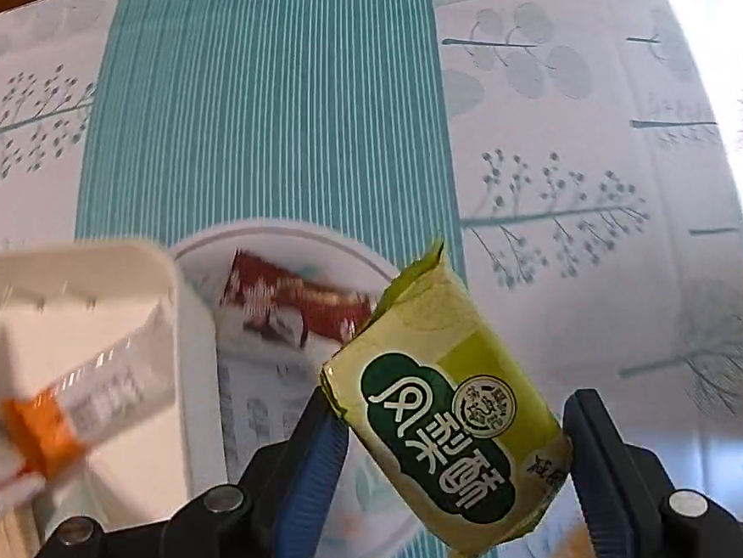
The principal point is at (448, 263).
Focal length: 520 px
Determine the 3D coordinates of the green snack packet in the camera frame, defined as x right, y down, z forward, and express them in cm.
0.0, 2.9, 10.2
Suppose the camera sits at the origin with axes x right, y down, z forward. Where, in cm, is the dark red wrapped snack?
-8.1, 1.6, 25.9
